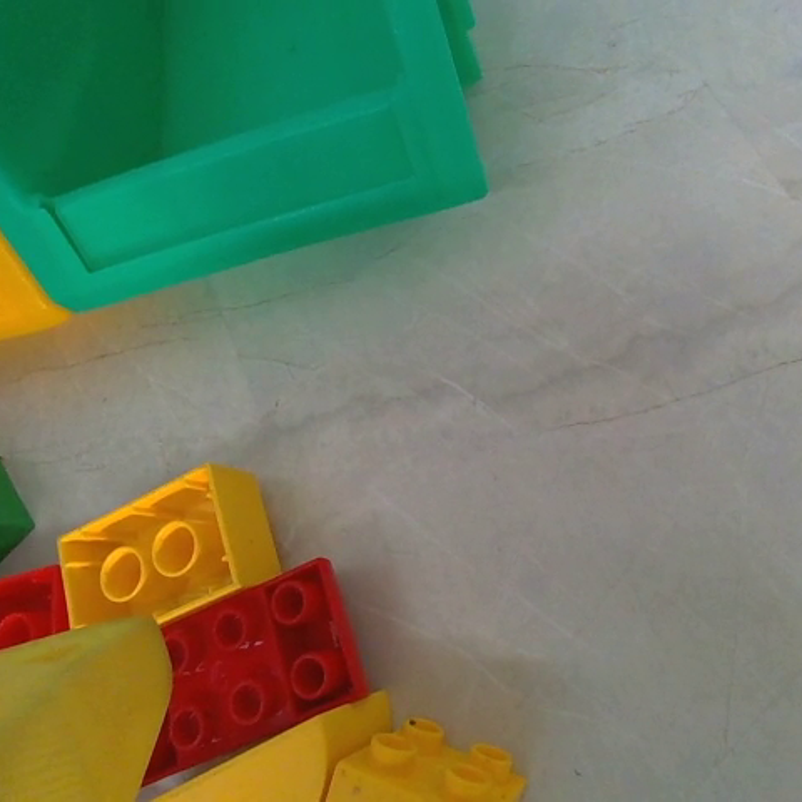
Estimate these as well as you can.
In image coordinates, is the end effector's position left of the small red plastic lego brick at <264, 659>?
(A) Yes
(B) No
(B)
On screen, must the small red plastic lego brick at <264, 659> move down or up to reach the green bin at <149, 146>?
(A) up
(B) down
(A)
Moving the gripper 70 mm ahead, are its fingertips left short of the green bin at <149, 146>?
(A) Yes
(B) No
(A)
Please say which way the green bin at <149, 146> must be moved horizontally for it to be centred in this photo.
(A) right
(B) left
(A)
